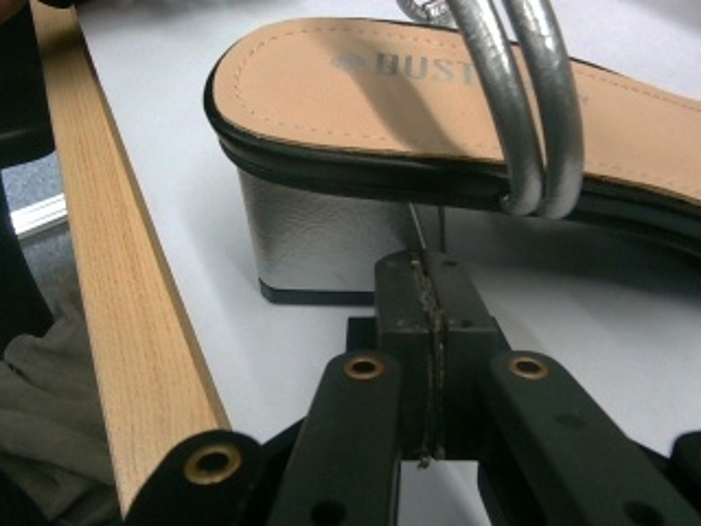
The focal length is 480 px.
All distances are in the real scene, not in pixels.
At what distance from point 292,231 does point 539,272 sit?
0.066 metres

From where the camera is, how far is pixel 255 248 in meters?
0.117

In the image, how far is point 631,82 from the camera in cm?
11.8

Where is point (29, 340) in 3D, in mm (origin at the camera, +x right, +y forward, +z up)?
(-163, 249, -40)

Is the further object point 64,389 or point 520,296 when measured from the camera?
point 64,389

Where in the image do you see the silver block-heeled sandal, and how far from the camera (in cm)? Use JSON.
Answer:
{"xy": [522, 121], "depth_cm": 6.5}

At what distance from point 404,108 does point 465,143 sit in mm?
15

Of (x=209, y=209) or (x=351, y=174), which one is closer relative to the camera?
(x=351, y=174)

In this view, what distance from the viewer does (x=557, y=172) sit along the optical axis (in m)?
0.076

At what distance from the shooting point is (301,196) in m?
0.103

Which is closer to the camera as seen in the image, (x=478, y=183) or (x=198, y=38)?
(x=478, y=183)

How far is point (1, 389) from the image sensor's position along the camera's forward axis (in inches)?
8.85

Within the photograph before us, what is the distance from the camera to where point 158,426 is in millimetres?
114

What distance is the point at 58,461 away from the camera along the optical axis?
197 mm

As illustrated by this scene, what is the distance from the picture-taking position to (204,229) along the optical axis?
149 mm

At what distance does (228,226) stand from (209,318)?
0.108 ft

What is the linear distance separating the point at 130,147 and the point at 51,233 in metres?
0.873

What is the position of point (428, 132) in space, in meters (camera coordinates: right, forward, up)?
(0.015, 0.090, 0.025)
